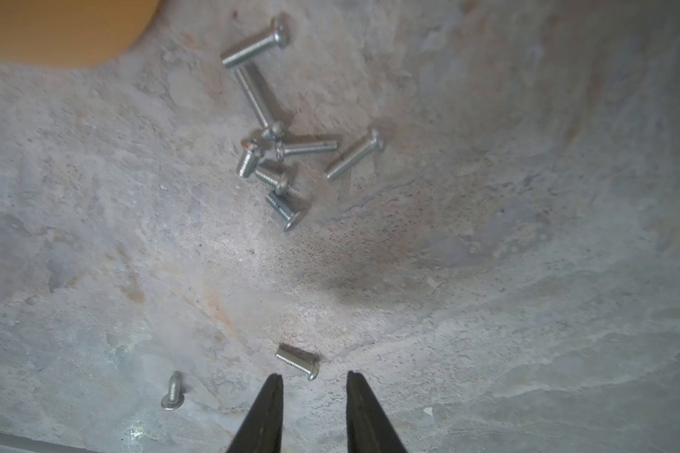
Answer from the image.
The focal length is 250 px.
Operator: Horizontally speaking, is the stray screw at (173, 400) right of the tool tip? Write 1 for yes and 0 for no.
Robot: 0
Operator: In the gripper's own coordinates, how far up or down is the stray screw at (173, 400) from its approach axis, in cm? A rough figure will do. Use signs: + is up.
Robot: -5
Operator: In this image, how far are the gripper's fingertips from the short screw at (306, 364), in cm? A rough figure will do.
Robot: 4
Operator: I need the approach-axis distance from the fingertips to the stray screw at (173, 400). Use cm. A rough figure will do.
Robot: 3
